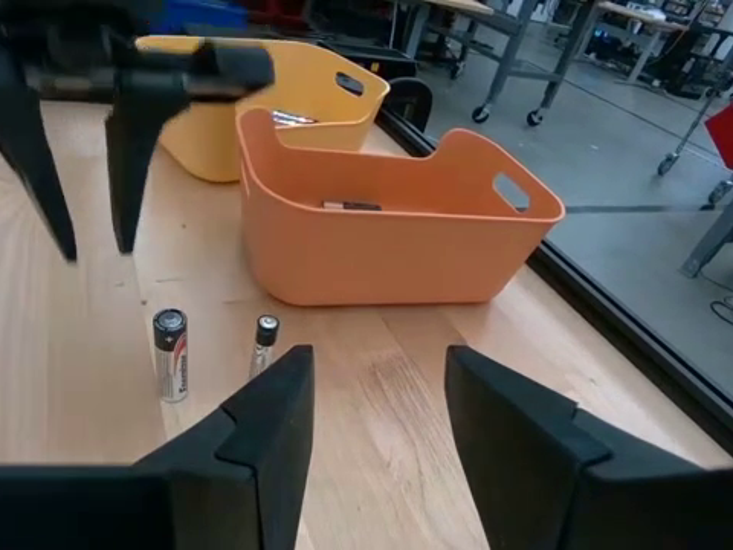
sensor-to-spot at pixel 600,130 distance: 4202 mm.
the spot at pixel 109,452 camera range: 204 mm.
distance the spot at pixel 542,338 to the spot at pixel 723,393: 106 mm.
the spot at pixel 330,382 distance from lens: 268 mm.
